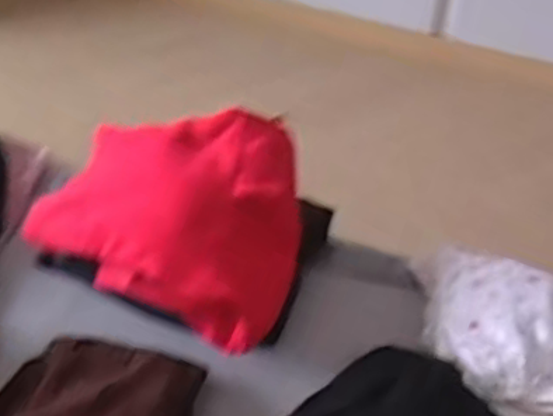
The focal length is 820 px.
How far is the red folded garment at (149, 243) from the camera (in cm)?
95.5
